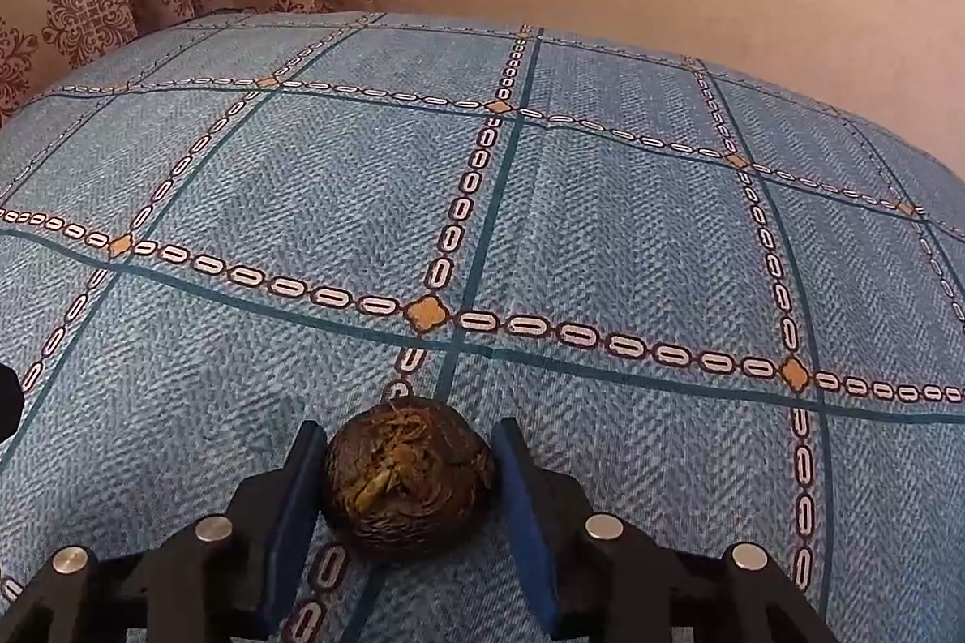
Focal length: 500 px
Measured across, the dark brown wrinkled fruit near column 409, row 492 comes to 38 millimetres.
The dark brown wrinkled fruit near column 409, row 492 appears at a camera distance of 99 millimetres.
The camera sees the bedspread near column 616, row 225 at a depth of 172 millimetres.
